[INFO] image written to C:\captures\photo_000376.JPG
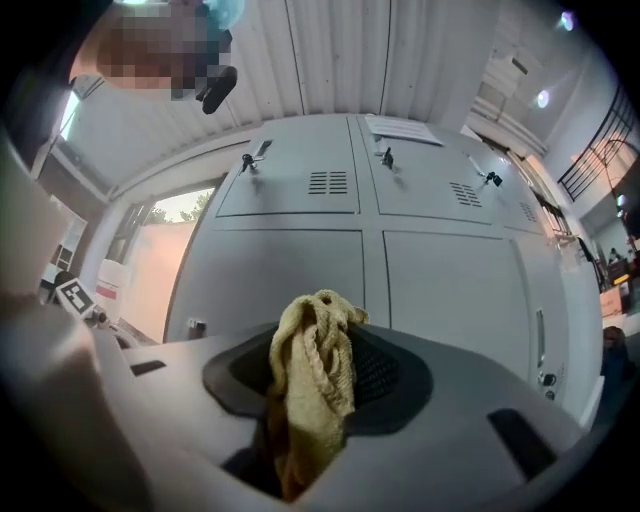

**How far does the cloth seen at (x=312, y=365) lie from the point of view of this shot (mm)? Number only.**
63

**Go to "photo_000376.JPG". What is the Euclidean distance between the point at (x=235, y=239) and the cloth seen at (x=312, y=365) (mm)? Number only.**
220

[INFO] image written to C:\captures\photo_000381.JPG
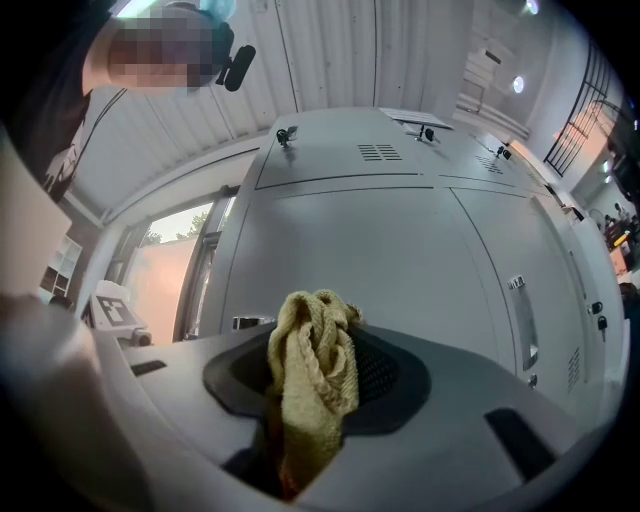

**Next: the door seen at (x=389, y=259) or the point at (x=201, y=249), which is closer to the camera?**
door seen at (x=389, y=259)

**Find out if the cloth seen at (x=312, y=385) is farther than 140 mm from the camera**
Nope

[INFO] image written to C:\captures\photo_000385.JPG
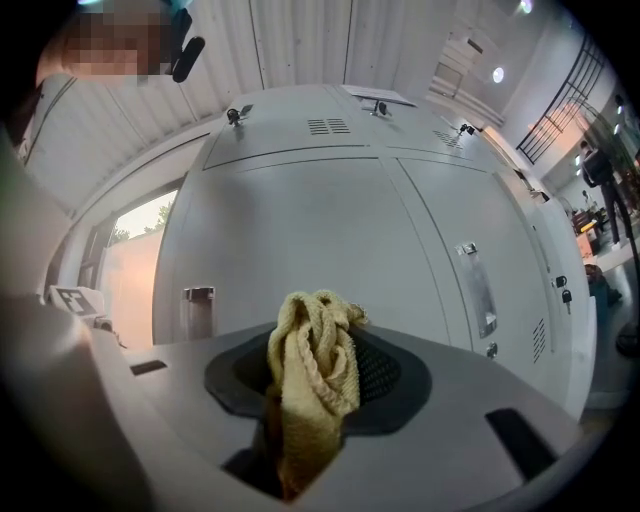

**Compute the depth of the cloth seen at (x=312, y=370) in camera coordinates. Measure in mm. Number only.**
60

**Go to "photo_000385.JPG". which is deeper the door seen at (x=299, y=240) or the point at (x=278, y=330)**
door seen at (x=299, y=240)

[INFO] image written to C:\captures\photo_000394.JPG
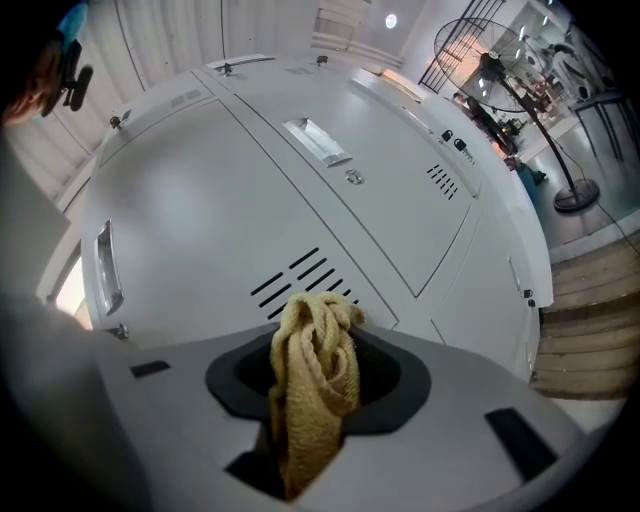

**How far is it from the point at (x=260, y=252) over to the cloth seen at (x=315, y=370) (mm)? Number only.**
92

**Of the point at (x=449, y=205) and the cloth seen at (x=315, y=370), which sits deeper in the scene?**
point at (x=449, y=205)

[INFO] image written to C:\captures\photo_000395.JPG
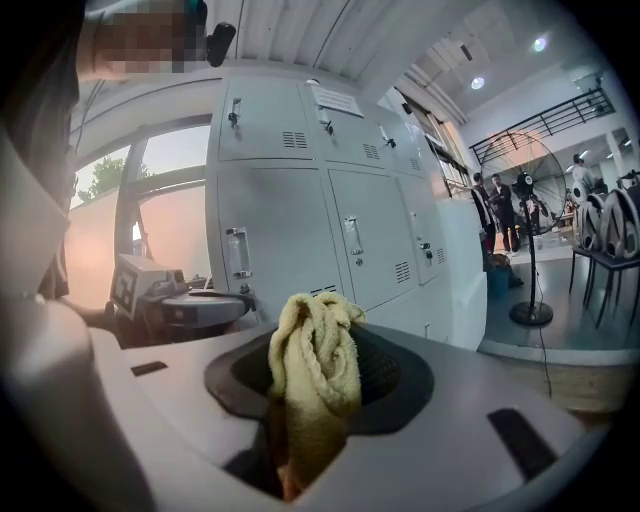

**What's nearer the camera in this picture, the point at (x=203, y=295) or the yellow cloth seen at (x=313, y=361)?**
yellow cloth seen at (x=313, y=361)

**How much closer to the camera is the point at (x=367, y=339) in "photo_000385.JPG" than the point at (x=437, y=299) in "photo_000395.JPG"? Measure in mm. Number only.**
474

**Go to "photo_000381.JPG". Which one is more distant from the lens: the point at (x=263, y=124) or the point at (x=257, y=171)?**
point at (x=263, y=124)

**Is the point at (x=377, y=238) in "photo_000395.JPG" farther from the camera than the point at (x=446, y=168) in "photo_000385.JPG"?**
Yep

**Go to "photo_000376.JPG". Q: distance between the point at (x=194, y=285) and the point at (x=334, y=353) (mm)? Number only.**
239

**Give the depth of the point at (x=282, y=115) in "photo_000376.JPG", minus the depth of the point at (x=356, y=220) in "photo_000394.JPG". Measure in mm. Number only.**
1022

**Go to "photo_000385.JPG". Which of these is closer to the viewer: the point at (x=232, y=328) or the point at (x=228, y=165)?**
point at (x=232, y=328)

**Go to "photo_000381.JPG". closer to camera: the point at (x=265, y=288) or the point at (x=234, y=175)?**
point at (x=265, y=288)

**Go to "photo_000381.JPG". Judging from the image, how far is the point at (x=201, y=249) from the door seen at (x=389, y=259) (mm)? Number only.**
1422

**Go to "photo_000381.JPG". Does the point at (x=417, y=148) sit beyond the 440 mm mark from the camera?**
Nope

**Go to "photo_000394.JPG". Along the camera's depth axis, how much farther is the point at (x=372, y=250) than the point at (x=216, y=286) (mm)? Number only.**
35

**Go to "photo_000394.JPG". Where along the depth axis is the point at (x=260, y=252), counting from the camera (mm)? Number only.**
118

